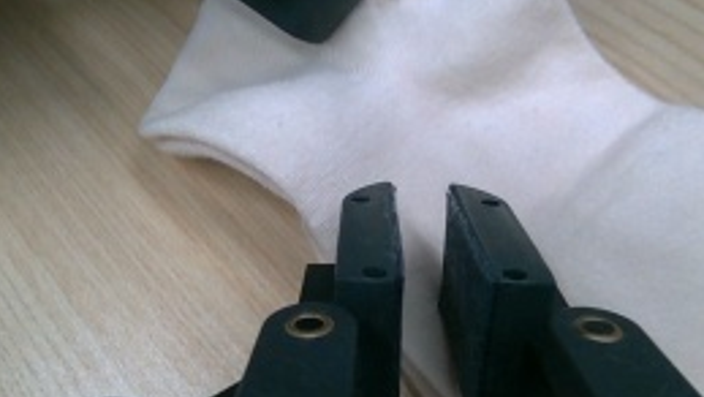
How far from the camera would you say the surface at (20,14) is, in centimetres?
17.1 cm
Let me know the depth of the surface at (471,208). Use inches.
3.4 in
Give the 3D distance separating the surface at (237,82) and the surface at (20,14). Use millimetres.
89 mm
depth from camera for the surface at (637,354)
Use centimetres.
6.3 cm
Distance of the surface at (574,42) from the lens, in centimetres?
12.2 cm
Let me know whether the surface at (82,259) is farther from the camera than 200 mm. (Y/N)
N
